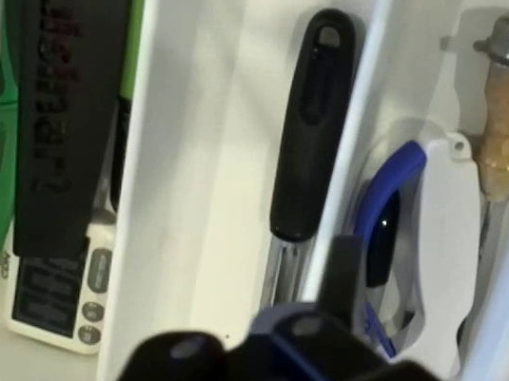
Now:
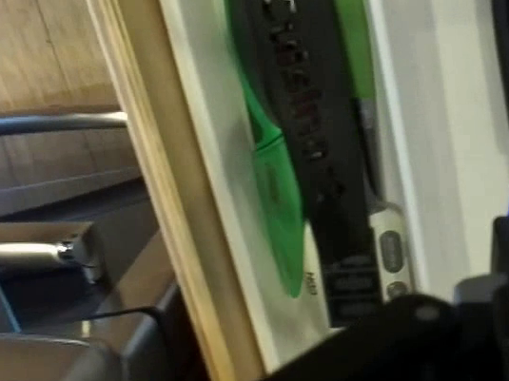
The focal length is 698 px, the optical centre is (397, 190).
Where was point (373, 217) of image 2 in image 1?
[93, 227]
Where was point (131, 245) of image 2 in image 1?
out of view
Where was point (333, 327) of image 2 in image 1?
[15, 319]
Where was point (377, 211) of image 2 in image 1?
[102, 223]
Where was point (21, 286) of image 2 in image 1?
out of view
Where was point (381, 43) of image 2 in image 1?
[141, 56]
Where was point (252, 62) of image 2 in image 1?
[14, 11]
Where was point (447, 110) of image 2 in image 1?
[219, 153]
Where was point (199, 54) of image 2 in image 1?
out of view
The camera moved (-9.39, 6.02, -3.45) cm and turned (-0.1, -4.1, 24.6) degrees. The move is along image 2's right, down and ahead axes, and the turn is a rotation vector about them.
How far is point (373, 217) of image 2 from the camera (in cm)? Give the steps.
Match in image 1: (93, 227)
Lens distortion: small
With the camera's turn undone = (93, 227) rotated by (0.1, 4.1, -24.6) degrees = (190, 334)
Disparity in x = 190 - 373 = -183 px
Pixels from centre = 190 - 397 = -207 px
Depth = (focal length · move right - pixels from centre · move ahead) / disparity = (698 · (-9.39) - (-207) · (-3.45)) / (-183) = (-6554.22 - 714.15) / (-183) = -7268.37 / (-183) = 39.7 cm
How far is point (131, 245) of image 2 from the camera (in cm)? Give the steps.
Match in image 1: out of view, so can't triangulate
Estimated depth ≈ 45.4 cm
